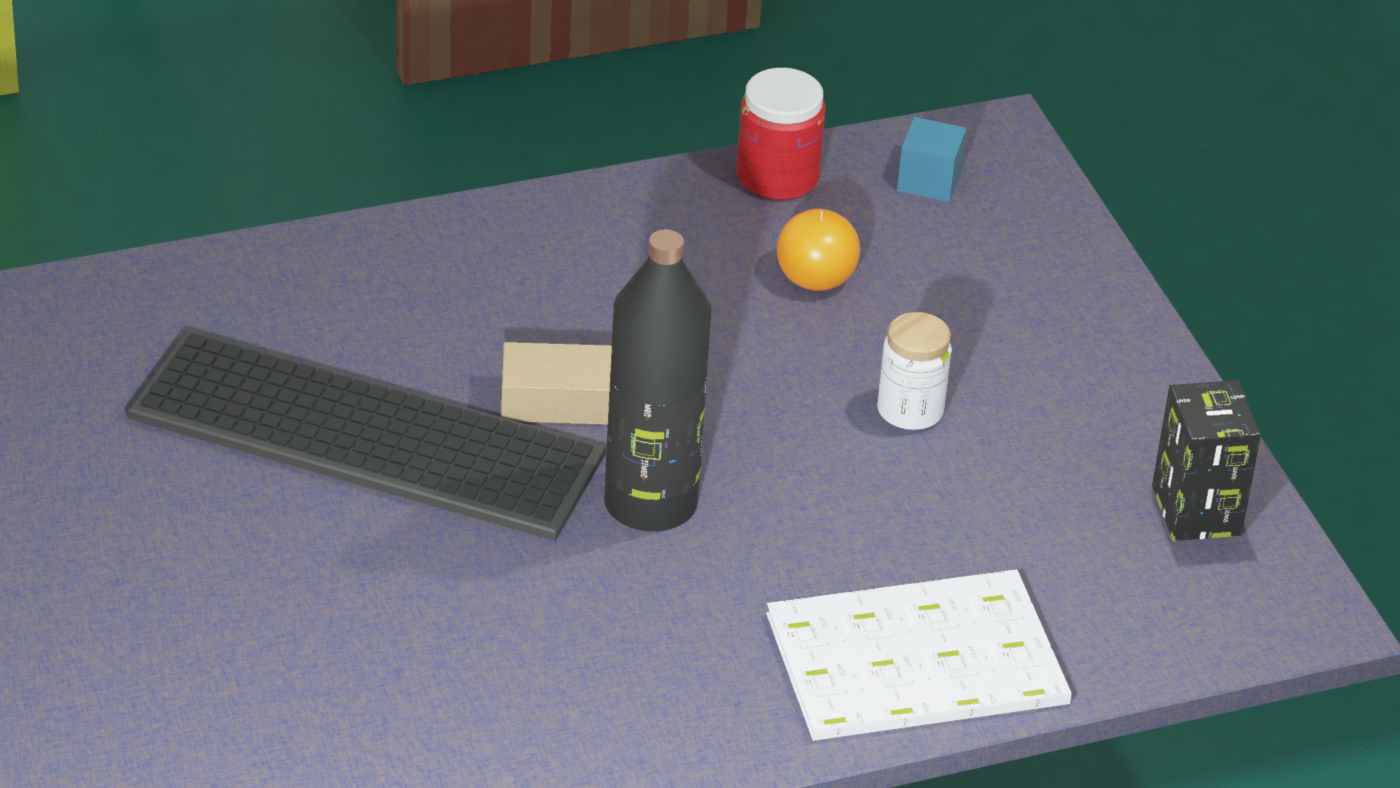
(1) From the keyboard near (369, 434), how far is the cube near (931, 159)? [m] Format: JSON
Solution: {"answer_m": 0.69}
(2) Is point (896, 98) less than 2 m out from the lens? Format: JSON
Solution: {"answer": false}
(3) what depth is the box near (1206, 460) at
[m] Format: JSON
Solution: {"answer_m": 3.62}
(4) how far away is the cube near (931, 159) from the camera in this shot
[m] Format: JSON
Solution: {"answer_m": 4.03}
(5) What's the range from the camera to the keyboard near (369, 434)? [m] Format: JSON
Solution: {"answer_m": 3.72}
